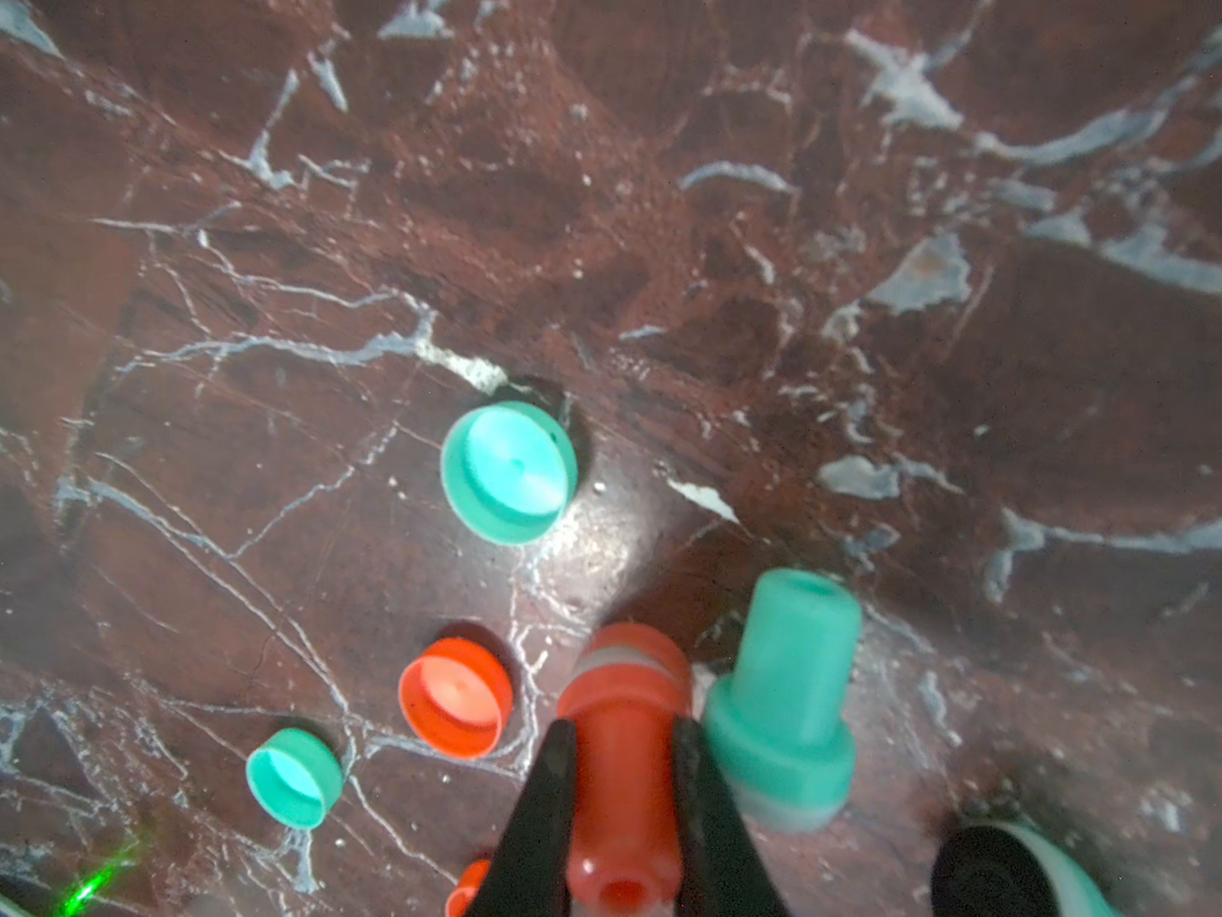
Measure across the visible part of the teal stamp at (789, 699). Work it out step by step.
Real size: about 2.2 cm
Opposite edges: (707, 696), (844, 702)
Size in the image = sqrt((844 - 707)^2 + (702 - 696)^2) = 137 px
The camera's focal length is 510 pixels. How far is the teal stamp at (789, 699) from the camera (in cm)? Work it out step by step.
Depth = focal length * real size / size in the image = 510 * 2.2 / 137 = 8.2 cm
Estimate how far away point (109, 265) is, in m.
0.120
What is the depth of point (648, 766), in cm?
7.9
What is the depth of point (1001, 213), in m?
0.075
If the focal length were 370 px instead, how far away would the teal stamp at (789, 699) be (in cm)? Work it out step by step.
Depth = focal length * real size / size in the image = 370 * 2.2 / 137 = 5.9 cm
